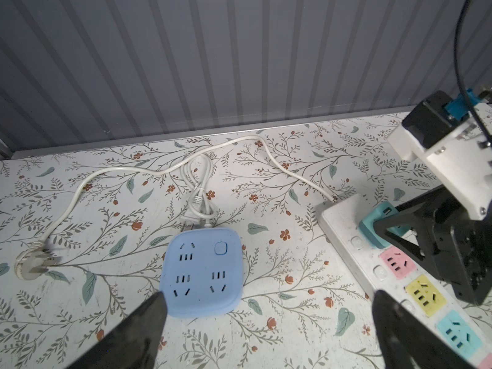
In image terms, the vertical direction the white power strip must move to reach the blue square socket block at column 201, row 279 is down.
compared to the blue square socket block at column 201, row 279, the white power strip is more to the right in this shot.
